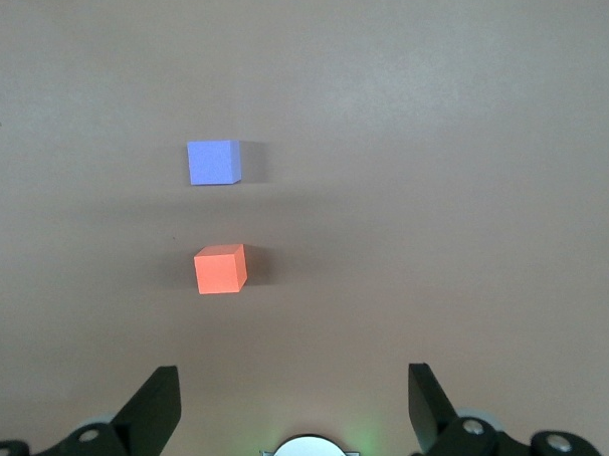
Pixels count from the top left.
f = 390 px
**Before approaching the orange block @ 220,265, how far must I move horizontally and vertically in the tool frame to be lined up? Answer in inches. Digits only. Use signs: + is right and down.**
[-5.3, 1.7]

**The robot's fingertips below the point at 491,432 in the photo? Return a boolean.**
false

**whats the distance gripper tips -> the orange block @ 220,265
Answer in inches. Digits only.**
17.3

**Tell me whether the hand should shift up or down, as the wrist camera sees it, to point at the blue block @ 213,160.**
up

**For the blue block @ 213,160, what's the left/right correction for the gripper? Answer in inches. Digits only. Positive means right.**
-5.3

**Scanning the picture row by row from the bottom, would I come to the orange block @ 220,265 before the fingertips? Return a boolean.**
false

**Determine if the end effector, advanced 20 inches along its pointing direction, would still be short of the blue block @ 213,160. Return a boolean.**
false

